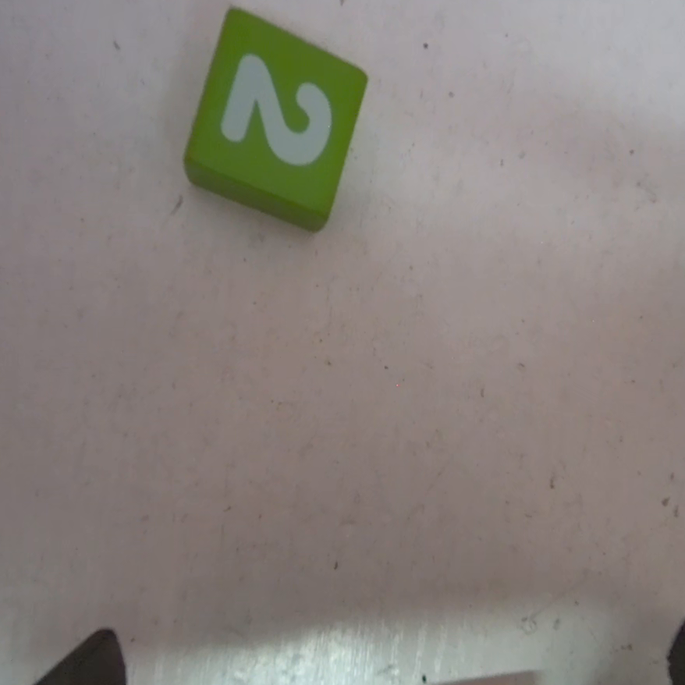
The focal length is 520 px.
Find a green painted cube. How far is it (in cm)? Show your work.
Pixel: (267, 159)
Endpoints: (202, 98), (349, 142)
Size in the image = sqrt((349 - 202)^2 + (142 - 98)^2) = 153 px
Physical size: about 2.9 cm
Depth = focal length * physical size / size in the image = 520 * 2.9 / 153 = 9.9 cm
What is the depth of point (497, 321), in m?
0.133
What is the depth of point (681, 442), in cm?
15.0
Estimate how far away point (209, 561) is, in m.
0.116
